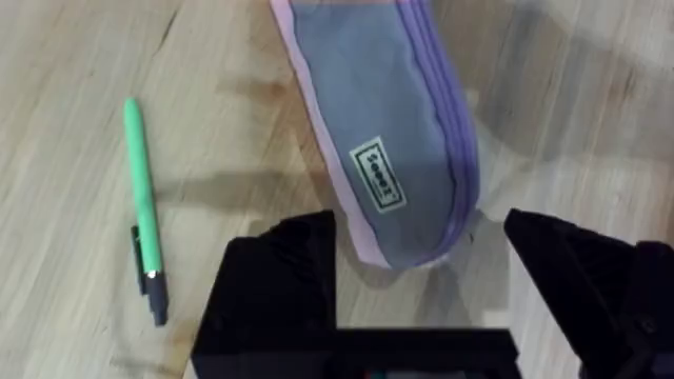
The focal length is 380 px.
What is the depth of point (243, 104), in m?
0.264
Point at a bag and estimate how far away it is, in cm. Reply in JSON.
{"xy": [392, 158], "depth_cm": 20.1}
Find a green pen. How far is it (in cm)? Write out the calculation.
Pixel: (142, 205)
Opposite edges: (127, 98), (158, 325)
Size in the image = √((158 - 127)² + (325 - 98)²) = 229 px
Actual size ≈ 14.7 cm
Distance = focal length × actual size / size in the image = 380 × 14.7 / 229 = 24.4 cm
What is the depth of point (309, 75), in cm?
25.2
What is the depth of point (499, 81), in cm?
28.7
